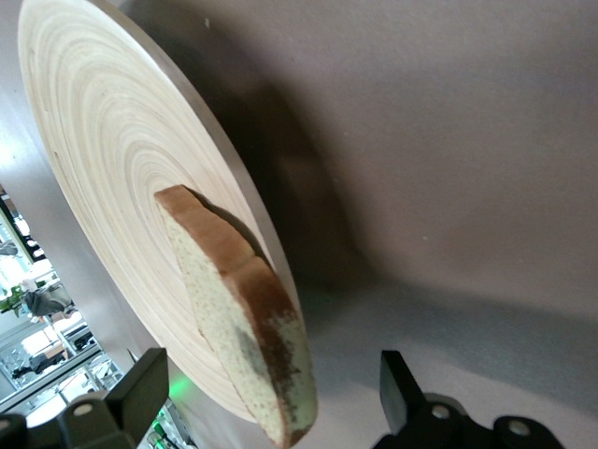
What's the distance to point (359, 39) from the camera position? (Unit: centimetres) about 12.9 centimetres
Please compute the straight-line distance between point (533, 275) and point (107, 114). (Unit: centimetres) about 26.0 centimetres
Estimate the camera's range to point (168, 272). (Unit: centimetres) about 31.1 centimetres
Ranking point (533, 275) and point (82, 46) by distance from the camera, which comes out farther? point (82, 46)
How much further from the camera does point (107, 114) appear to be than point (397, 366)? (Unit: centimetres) about 11.2 centimetres
